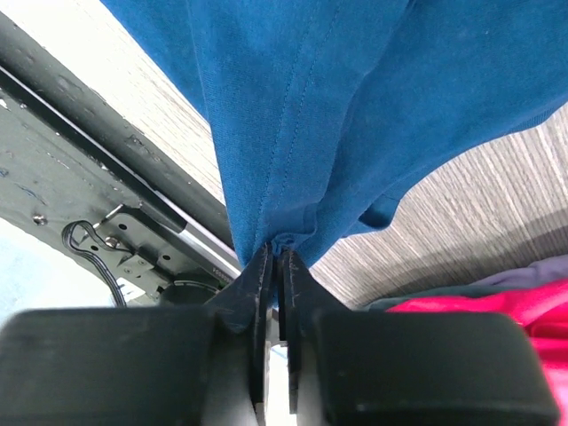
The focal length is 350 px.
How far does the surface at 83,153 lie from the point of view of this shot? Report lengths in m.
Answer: 0.221 m.
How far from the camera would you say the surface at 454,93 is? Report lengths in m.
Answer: It's 0.162 m away.
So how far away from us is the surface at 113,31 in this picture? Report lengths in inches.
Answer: It's roughly 6.7 in from the lens.
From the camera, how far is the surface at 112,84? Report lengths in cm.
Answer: 18.9 cm from the camera.
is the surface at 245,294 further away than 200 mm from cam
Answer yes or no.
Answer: no
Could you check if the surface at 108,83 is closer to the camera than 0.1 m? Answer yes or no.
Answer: no
